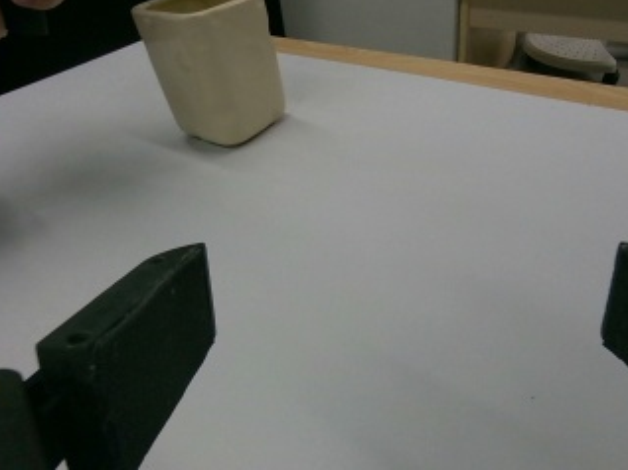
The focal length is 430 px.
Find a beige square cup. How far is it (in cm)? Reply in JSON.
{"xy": [204, 34], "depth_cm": 29.9}
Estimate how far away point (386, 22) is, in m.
1.561
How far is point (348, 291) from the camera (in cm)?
23.6
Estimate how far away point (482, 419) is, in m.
0.178
